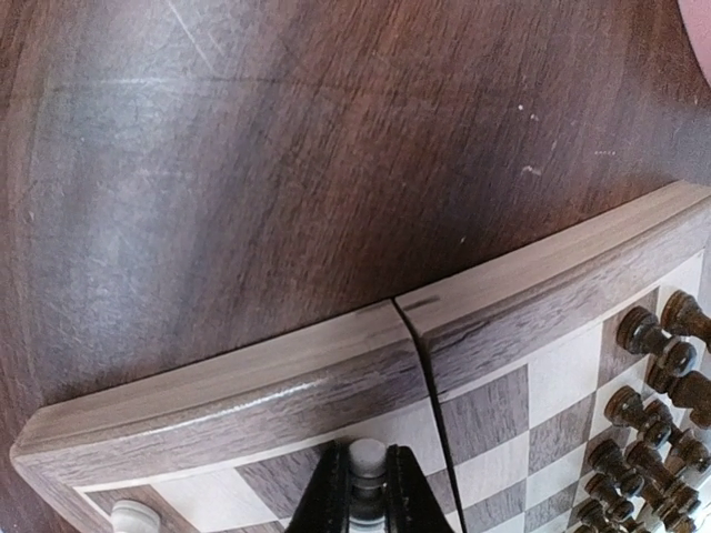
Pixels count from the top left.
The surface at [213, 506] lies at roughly 94 millimetres from the camera.
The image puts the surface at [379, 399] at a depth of 90 millimetres.
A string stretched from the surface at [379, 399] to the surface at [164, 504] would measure 79 millimetres.
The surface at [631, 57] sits 99 millimetres from the camera.
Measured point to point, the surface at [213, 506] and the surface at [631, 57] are 210 millimetres apart.
